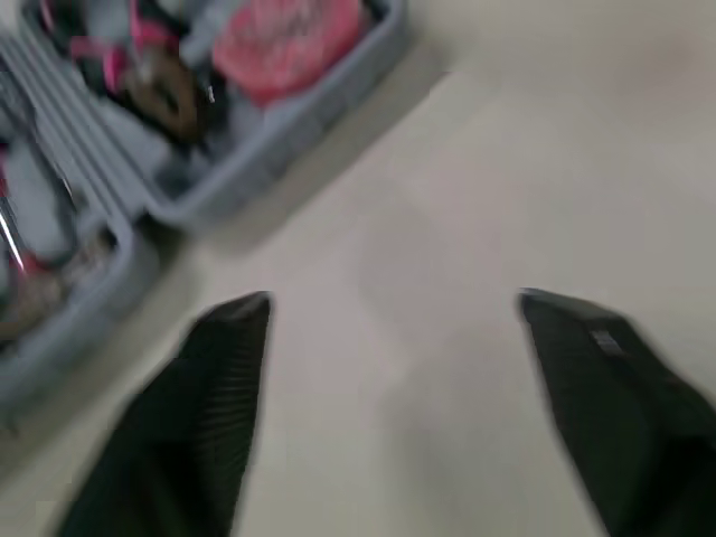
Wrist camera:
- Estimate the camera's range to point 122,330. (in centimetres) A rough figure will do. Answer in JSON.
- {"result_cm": 16}
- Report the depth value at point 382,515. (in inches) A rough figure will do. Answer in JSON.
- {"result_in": 4}
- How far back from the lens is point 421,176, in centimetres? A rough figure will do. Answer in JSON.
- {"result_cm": 14}
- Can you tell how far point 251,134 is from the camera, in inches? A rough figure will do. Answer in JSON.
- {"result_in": 6}
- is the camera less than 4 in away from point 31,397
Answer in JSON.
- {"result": false}
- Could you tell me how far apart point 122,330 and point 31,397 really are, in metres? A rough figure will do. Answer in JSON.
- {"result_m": 0.04}
